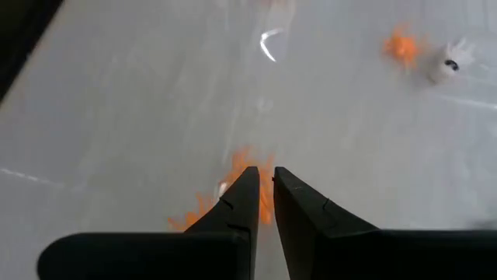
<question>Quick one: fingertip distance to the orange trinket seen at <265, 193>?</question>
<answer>2.9 centimetres</answer>
